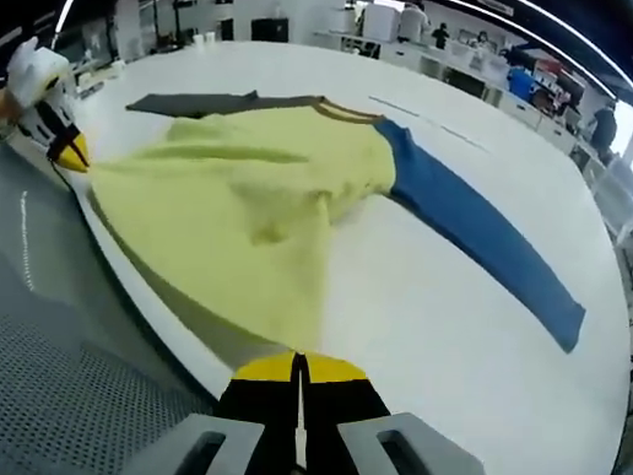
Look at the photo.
[request] Is it the counter located at x=454, y=313 or the spot at x=221, y=23 that's closer to the camera? Reply in plain English.
[reply] The counter located at x=454, y=313 sits closer.
[request] farther from camera: the spot at x=448, y=421 than the spot at x=477, y=233? (Y/N)
[reply] N
[request] Work out how far the spot at x=315, y=36 is from the camera's viewpoint. Reply in plain English.
[reply] It's roughly 236.7 cm from the lens.
[request] Length of the straight line joining the counter located at x=454, y=313 and the spot at x=315, y=36? Reply in plain English.
[reply] Around 325.0 cm, point to point.
[request] Which is the more distant of the spot at x=225, y=34 and the spot at x=398, y=345? Reply in plain English.
[reply] The spot at x=225, y=34 is the more distant one.
[request] Guess how far the spot at x=309, y=124 is from the lens. Reply in plain English.
[reply] I'd estimate 37.9 cm.
[request] How far is the spot at x=225, y=34 from the spot at x=221, y=23? Reply in plain English.
[reply] 21.0 cm or so.
